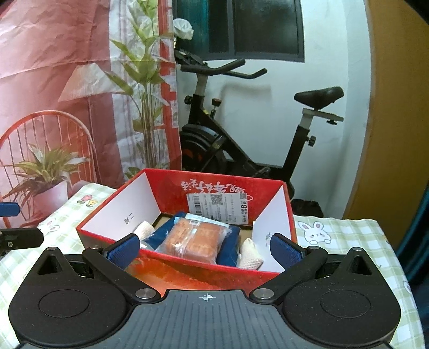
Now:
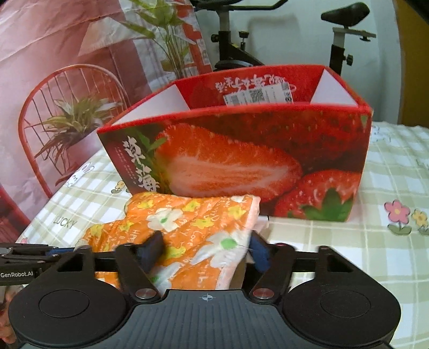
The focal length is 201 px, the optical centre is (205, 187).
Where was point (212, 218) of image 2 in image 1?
hidden
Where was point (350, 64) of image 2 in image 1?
[311, 145]
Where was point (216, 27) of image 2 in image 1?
[192, 86]
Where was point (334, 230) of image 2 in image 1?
hidden
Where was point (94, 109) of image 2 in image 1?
[64, 162]
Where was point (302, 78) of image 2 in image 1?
[259, 191]
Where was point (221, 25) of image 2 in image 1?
[197, 88]
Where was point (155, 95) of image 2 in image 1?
[126, 187]
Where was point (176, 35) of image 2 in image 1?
[153, 94]
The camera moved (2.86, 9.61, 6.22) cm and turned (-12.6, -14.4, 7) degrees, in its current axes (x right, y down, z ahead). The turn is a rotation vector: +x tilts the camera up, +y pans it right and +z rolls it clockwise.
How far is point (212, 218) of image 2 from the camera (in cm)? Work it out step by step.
Match in image 1: hidden, so can't triangulate
Estimated depth ≈ 15.9 cm
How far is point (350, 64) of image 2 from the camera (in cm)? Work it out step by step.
Match in image 1: (311, 145)
Lens distortion: too large to triangulate
Estimated depth ≈ 56.6 cm
